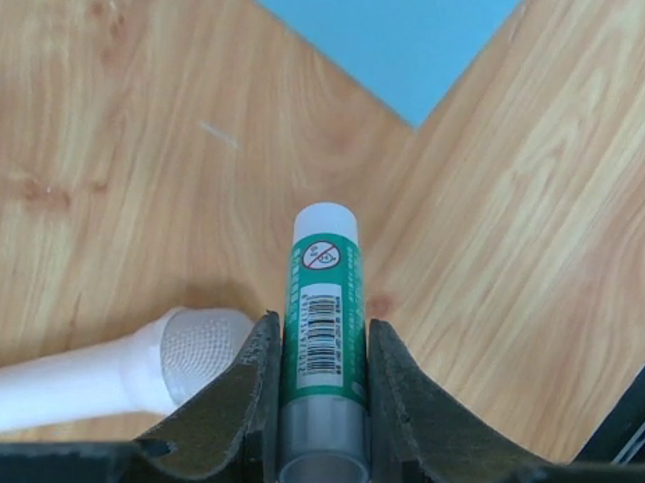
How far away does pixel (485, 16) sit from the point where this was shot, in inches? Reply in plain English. The distance between the lens and pixel (485, 16) is 9.0 inches.
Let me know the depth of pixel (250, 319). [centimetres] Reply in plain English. Pixel (250, 319) lies at roughly 29.0 centimetres from the camera.
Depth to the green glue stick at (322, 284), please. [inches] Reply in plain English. The depth of the green glue stick at (322, 284) is 5.5 inches.
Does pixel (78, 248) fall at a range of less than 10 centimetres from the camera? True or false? False.
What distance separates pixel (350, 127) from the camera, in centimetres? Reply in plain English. The camera is separated from pixel (350, 127) by 25.3 centimetres.
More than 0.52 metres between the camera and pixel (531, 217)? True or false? False.
